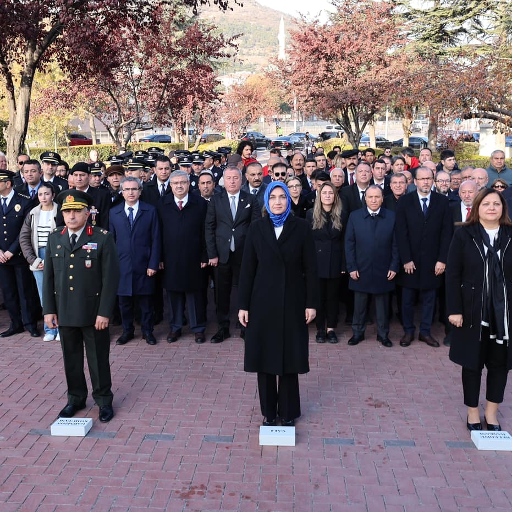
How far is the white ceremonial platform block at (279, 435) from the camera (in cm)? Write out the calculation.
Opposite edges: (258, 435), (295, 436)
Real size ≈ 29.5 cm
Size in the image = √((295 - 258)² + (436 - 435)²) = 37 px
Focal length ≈ 620 px
Distance from the camera = focal length · real size / size in the image = 620 · 29.5 / 37 = 494.3 cm
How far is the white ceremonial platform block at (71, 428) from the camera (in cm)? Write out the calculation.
Opposite edges: (50, 426), (92, 427)
Real size ≈ 34.9 cm
Size in the image = √((92 - 50)² + (427 - 426)²) = 42 px
Distance from the camera = focal length · real size / size in the image = 620 · 34.9 / 42 = 515.2 cm
